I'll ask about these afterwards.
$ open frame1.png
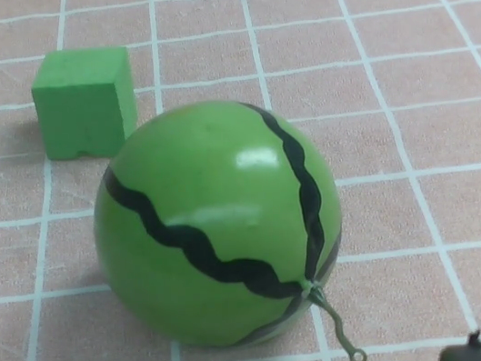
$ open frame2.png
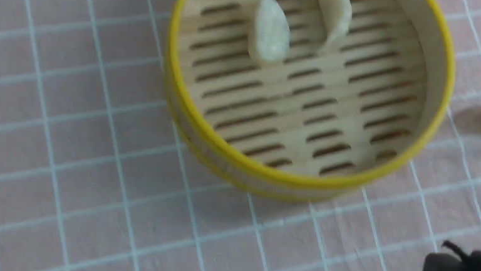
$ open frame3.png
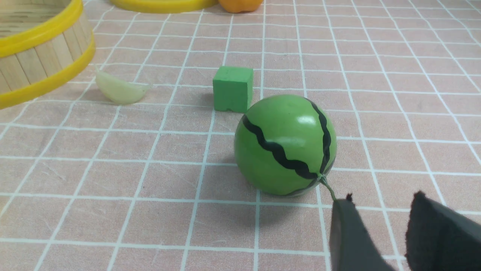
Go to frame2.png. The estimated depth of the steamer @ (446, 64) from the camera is 44.3 cm.
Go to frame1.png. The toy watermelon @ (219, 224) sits 22.6 cm from the camera.
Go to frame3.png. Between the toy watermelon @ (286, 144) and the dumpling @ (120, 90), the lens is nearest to the toy watermelon.
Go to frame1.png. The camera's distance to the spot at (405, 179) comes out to 32.7 cm.
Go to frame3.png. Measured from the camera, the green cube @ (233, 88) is 33.0 cm away.
